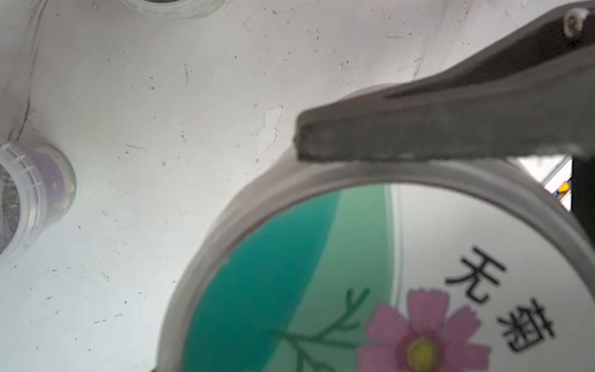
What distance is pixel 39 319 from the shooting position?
0.36 m

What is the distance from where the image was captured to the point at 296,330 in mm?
76

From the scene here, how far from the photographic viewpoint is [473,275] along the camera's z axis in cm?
6.8

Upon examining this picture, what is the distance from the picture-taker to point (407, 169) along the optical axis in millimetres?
68

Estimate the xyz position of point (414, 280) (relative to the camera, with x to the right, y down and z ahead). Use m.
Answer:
(0.018, 0.013, 0.070)

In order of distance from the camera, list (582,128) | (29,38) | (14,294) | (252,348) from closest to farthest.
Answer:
(582,128), (252,348), (29,38), (14,294)

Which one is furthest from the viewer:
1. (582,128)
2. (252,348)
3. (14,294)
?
(14,294)

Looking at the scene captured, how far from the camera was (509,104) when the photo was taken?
0.198 feet

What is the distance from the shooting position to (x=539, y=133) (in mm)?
60

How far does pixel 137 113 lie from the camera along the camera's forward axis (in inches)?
13.17

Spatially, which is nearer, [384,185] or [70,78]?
[384,185]

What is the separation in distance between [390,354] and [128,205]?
0.30 meters

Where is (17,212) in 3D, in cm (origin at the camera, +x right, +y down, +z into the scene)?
(-13.9, 1.0, 28.4)

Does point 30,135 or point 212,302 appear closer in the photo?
point 212,302

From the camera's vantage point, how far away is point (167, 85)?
331mm

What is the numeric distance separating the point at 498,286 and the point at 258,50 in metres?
0.28

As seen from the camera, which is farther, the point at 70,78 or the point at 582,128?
the point at 70,78

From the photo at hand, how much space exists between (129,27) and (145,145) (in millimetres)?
73

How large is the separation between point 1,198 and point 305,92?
174mm

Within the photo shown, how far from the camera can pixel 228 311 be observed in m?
0.08

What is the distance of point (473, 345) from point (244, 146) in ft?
0.91

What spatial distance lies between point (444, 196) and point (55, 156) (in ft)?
1.00

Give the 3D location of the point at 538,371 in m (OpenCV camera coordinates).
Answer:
(0.038, 0.027, 0.070)
